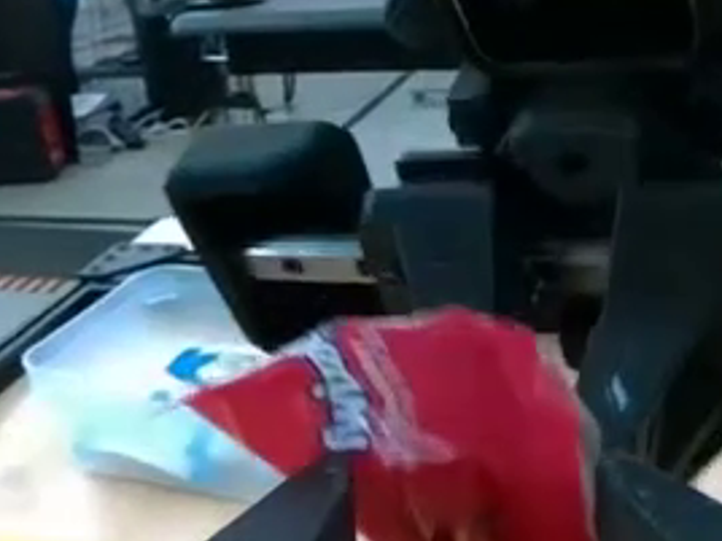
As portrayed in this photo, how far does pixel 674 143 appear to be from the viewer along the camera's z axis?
0.532 ft

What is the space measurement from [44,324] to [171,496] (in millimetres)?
212

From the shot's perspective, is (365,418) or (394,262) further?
(394,262)

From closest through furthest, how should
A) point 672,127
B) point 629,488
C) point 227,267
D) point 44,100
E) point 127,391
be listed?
point 629,488 → point 672,127 → point 227,267 → point 127,391 → point 44,100

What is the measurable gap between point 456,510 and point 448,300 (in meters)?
0.060

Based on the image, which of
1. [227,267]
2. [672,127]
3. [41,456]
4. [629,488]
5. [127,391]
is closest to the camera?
[629,488]

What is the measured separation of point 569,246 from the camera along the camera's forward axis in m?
0.173

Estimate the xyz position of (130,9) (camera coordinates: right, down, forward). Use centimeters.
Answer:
(-120.3, -136.6, 474.1)

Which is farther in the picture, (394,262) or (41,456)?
(41,456)

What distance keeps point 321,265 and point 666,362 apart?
0.274 feet

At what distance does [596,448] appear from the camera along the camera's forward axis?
10.3cm

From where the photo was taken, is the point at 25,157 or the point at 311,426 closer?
the point at 311,426

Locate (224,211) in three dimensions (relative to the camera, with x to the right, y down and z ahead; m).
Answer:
(-0.029, -0.013, 0.194)

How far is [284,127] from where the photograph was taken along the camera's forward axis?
0.632 feet

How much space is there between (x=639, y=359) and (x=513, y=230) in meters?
0.046

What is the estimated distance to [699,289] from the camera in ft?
0.450

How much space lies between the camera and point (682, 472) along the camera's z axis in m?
0.146

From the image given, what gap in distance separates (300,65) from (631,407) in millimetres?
857

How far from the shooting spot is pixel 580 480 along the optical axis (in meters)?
0.100

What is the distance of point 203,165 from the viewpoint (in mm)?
189

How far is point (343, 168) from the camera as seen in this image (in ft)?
0.639

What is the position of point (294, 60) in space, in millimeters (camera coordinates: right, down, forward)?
(-68, -221, 946)

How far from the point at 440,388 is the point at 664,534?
3.2 cm
